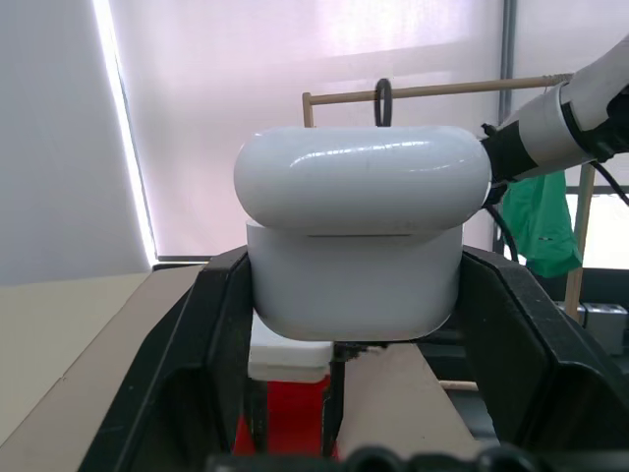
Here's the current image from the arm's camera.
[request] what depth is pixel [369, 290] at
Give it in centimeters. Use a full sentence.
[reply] Pixel [369, 290] lies at roughly 8.6 centimeters from the camera.
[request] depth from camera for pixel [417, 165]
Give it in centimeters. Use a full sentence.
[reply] In this image, the depth of pixel [417, 165] is roughly 7.0 centimeters.
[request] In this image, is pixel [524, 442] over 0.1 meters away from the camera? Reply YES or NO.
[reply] NO
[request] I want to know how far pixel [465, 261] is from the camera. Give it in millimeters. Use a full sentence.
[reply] In this image, the depth of pixel [465, 261] is roughly 90 millimeters.
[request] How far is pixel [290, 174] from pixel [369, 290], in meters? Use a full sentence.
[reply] The actual distance between pixel [290, 174] and pixel [369, 290] is close to 0.032 meters.
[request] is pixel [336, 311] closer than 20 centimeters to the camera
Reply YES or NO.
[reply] YES
